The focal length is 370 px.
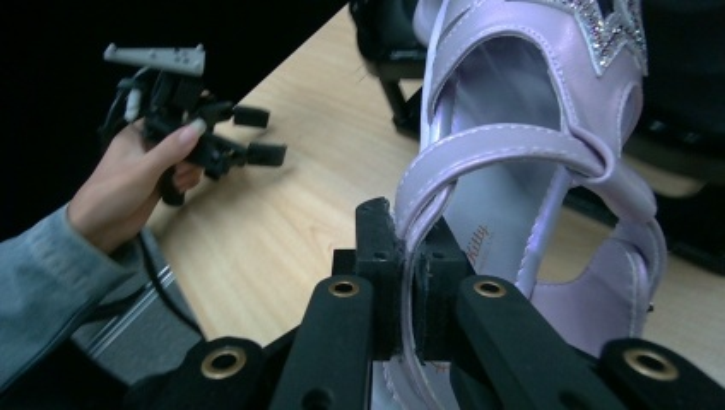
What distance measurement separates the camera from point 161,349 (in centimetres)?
128.5

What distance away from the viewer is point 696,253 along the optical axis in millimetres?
195

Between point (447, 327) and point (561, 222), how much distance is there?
0.200 metres

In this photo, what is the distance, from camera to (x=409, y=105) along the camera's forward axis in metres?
0.347

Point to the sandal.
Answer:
[549,171]

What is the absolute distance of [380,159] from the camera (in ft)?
1.143

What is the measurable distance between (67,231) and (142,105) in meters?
0.130

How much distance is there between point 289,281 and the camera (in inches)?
12.21

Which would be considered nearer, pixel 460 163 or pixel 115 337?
pixel 460 163

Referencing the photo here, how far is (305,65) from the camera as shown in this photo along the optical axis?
515mm

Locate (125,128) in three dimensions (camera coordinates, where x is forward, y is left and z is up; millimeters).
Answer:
(341, 218, 70)

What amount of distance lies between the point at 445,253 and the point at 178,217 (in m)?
0.415

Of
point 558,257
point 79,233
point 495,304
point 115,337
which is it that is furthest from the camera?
point 115,337

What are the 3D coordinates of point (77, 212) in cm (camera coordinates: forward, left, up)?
(32.6, 25.1, -0.7)

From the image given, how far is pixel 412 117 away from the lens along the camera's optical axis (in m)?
0.341

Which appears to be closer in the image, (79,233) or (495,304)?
(495,304)

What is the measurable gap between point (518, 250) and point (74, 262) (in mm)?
372

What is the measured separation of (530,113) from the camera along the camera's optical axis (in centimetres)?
12.7
